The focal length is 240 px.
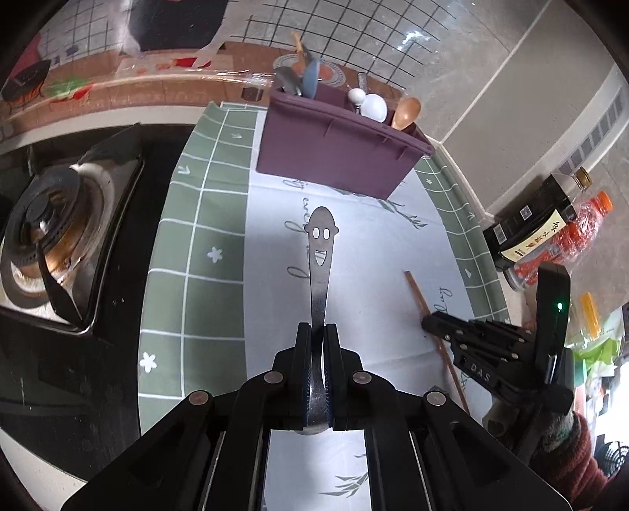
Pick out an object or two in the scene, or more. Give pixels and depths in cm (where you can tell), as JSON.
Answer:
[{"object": "gas stove", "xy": [51, 232]}, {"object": "metal spoon", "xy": [320, 252]}, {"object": "wooden chopstick", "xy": [417, 291], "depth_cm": 26.2}, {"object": "purple utensil holder", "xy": [334, 146], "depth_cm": 23.4}, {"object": "dark sauce bottle", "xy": [531, 228]}, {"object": "green checked cloth", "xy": [197, 236], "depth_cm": 19.4}]

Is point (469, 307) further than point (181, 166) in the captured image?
Yes

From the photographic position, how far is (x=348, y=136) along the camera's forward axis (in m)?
0.221

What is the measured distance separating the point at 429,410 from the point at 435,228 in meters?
0.337

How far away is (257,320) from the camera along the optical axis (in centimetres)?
18.6

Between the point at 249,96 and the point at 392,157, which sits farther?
the point at 249,96

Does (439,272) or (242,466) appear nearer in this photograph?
(242,466)

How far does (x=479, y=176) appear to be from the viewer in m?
0.349

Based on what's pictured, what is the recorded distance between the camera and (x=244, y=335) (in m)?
0.175

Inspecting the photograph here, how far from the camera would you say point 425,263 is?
29.2 cm

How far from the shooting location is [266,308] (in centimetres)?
19.3

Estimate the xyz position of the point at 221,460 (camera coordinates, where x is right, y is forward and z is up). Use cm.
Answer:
(-2.1, 3.8, -4.3)

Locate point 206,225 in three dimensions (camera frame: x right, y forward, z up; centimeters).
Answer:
(-10.0, 20.4, 3.7)

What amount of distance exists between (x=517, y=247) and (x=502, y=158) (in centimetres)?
15.7

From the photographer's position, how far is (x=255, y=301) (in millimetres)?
193

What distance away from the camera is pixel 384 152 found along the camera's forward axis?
0.794 ft

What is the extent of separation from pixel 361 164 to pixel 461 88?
0.319 metres

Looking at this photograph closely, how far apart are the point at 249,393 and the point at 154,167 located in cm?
26.3
